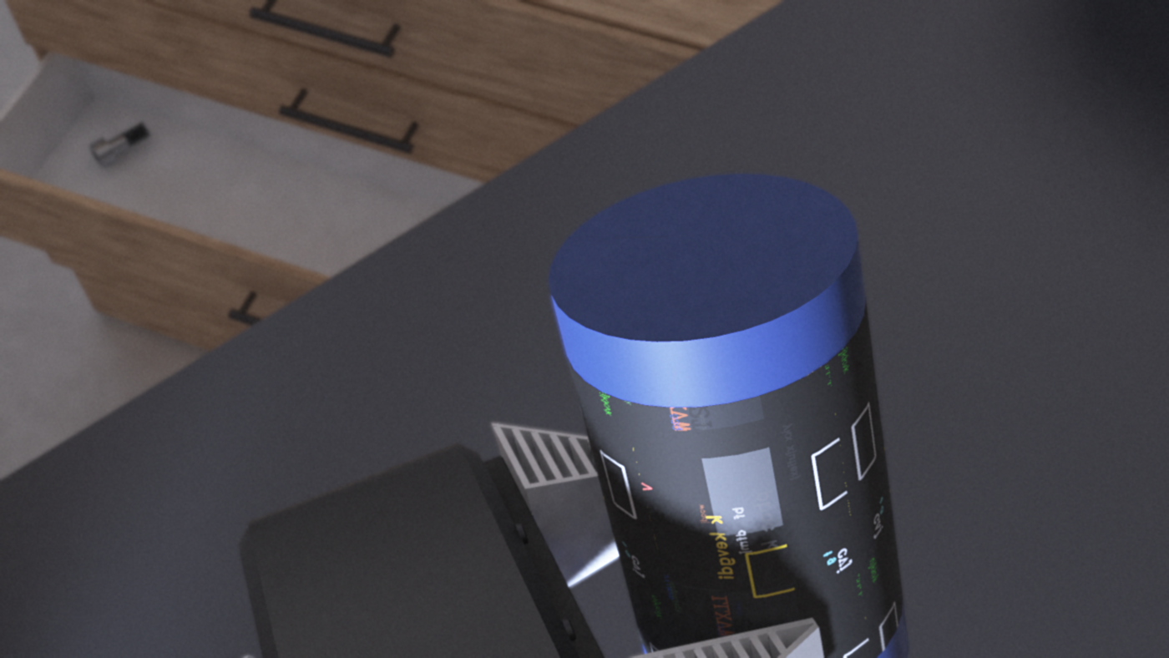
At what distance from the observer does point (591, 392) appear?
0.29 meters

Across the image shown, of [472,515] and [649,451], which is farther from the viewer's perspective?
[472,515]

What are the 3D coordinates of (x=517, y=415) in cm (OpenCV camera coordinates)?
(-3.4, 4.4, 76.3)

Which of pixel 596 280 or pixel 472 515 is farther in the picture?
pixel 472 515

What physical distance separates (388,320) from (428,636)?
0.50 metres

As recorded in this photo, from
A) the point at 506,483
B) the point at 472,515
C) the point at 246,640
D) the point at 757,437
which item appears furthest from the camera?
the point at 246,640

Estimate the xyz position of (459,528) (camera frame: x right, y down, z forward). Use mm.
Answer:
(-28, 44, 335)

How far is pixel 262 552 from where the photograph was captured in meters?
0.34

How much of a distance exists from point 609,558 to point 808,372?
0.345 feet

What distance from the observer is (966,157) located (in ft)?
2.77

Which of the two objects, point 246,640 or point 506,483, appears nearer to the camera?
point 506,483

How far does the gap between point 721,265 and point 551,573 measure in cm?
8.8

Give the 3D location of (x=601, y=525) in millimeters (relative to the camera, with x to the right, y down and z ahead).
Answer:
(4, 47, 361)

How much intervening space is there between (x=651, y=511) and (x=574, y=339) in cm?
4.0

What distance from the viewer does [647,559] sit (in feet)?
1.02

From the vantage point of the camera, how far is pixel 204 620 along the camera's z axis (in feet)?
2.32

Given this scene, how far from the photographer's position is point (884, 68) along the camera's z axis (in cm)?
88.4

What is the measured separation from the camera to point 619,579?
712mm

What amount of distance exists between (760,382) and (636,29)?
1014 mm

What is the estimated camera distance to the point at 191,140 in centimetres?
172.2

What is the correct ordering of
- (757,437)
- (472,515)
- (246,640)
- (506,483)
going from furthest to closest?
(246,640), (506,483), (472,515), (757,437)

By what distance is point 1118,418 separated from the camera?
751 mm

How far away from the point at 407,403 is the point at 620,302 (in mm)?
494
